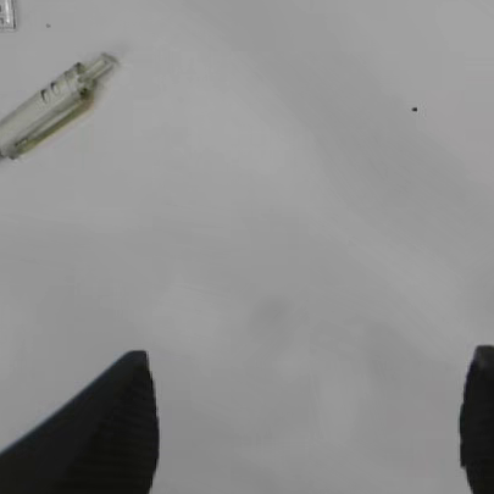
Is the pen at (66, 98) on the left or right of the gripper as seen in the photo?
Left
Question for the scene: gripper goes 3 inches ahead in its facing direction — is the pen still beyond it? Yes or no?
Yes
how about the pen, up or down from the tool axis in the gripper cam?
Up
